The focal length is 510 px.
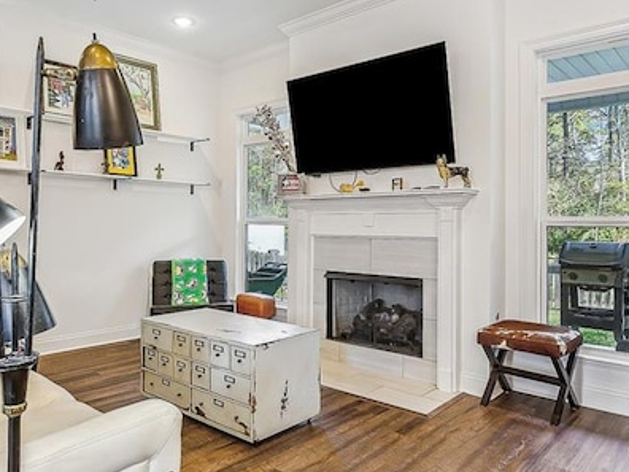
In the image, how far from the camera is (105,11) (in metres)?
4.22

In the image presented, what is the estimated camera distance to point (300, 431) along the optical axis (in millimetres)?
2907

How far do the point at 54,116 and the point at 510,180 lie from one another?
3.70 metres

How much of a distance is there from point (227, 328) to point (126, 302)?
228cm

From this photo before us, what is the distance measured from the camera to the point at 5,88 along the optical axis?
13.1 ft

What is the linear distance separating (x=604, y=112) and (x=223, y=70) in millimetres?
3828

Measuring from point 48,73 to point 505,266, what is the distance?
399cm

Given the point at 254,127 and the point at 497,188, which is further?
the point at 254,127

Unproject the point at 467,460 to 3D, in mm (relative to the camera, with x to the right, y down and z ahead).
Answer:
(747, 1101, 2622)

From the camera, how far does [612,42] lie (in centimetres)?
335

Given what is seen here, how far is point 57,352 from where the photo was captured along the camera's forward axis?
4.34 m

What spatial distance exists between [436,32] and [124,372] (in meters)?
3.42

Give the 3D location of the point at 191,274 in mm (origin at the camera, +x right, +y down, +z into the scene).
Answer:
(-1204, 370, 4946)

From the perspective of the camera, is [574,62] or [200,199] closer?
[574,62]

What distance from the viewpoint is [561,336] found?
311 centimetres

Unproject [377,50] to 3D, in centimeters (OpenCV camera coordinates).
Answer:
(49, -146, 404)

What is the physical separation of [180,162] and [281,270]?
5.17 ft

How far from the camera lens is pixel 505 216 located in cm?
370

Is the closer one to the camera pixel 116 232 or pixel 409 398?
pixel 409 398

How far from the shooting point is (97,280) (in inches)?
183

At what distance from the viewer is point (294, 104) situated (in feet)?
14.5
